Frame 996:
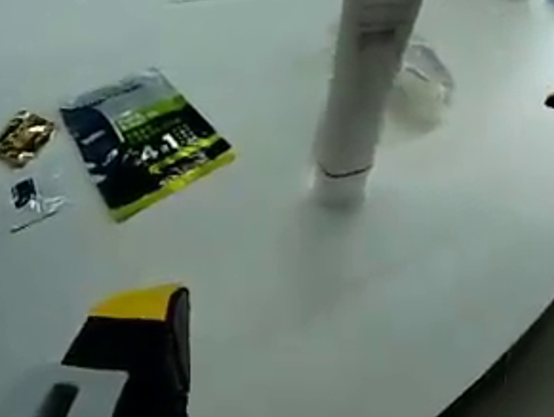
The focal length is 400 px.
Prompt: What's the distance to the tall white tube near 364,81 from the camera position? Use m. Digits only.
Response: 0.228

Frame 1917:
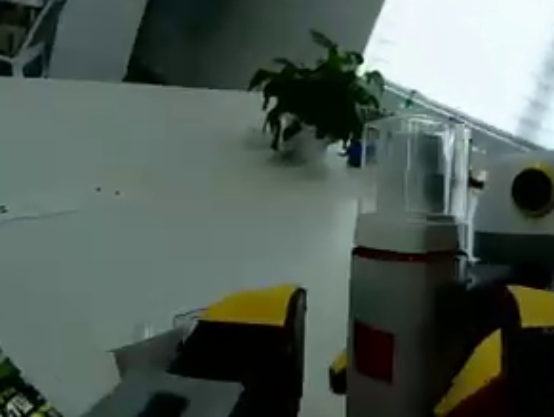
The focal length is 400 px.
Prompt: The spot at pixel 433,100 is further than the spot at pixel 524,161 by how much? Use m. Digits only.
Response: 2.177

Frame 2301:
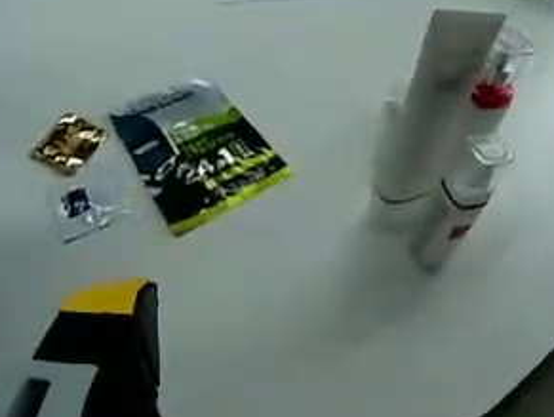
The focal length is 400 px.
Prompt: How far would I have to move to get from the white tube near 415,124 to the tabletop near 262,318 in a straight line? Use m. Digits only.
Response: 0.166

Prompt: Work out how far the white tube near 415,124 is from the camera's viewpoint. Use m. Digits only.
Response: 0.239

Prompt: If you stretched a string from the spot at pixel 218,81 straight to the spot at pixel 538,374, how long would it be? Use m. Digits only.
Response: 0.411

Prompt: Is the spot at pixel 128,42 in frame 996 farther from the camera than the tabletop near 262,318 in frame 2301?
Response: Yes.

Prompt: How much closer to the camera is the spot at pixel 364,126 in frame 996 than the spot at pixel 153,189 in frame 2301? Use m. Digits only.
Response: 0.069

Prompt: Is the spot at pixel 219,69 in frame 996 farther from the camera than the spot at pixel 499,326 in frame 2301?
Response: Yes.

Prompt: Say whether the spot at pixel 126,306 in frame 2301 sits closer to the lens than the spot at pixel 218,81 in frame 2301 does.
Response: Yes.

